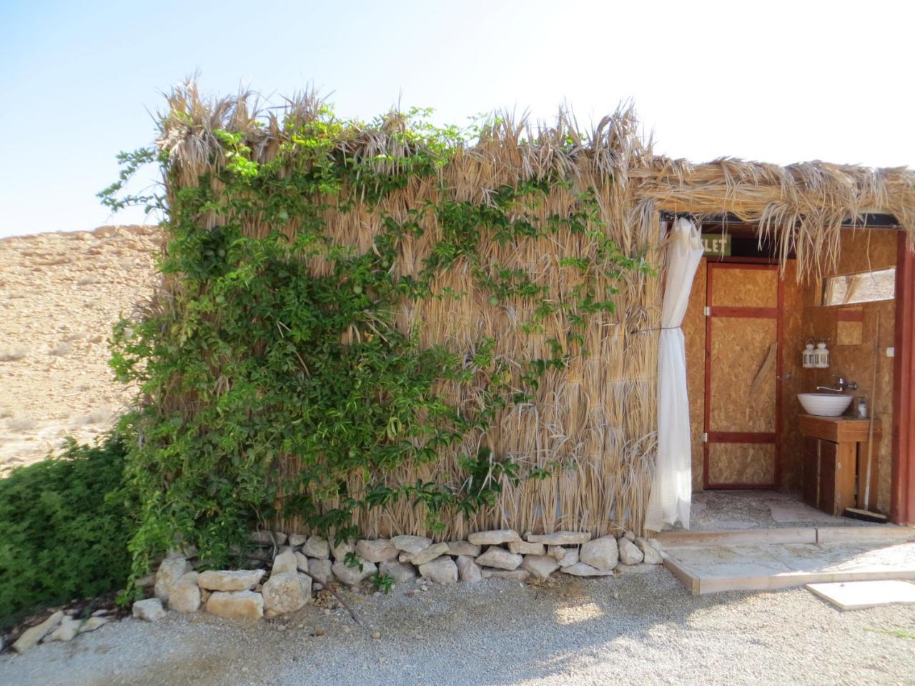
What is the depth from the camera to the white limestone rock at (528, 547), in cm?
375.0
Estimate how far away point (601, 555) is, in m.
3.766
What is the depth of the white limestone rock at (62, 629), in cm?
293.4
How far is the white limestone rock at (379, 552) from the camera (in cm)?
364.1
